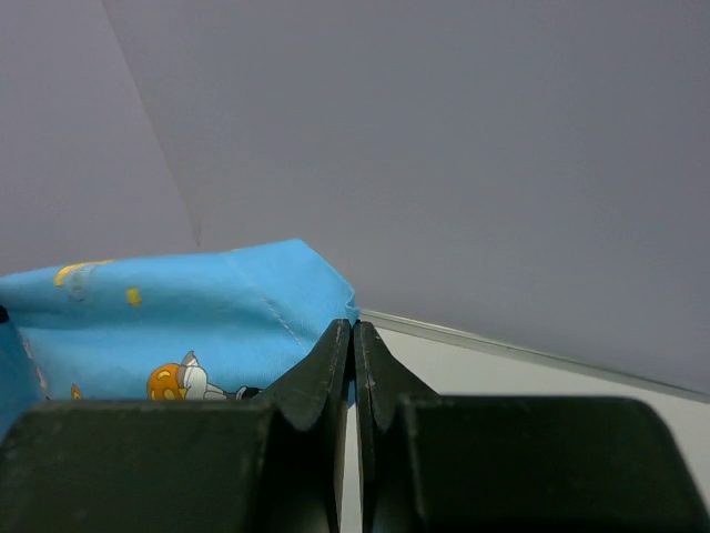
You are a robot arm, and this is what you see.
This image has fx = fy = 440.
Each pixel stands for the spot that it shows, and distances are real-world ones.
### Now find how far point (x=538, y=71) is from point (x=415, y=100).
Estimated: 18cm.

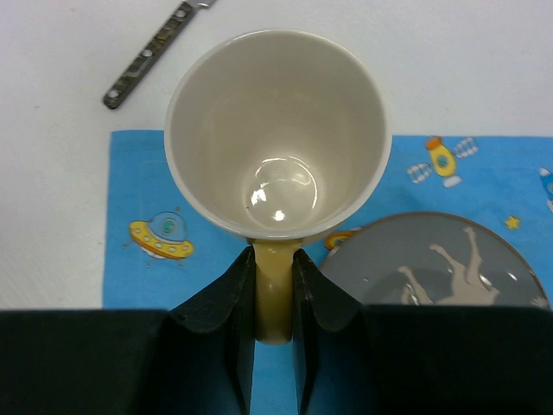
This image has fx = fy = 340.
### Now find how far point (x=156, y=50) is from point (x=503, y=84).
Estimated: 31cm.

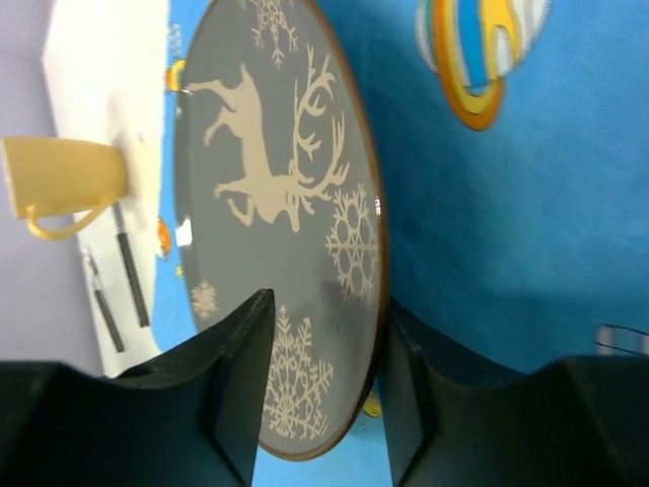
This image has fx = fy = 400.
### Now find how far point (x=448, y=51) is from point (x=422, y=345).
Estimated: 9cm.

